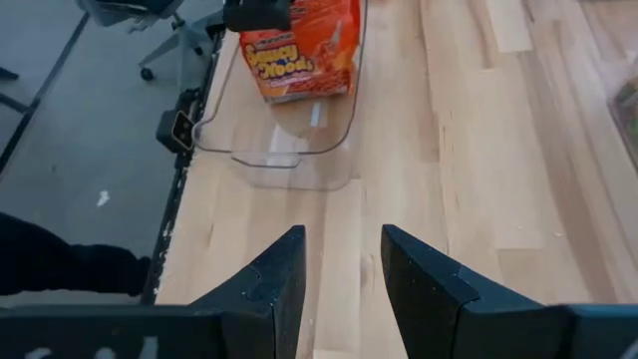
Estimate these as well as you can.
| gripper approach offset of the red-orange Maruchan noodle packet (inches) | 13.2 |
| finger alignment to the red-orange Maruchan noodle packet (inches; use signs: + is right and up) | -1.2, 2.1 |
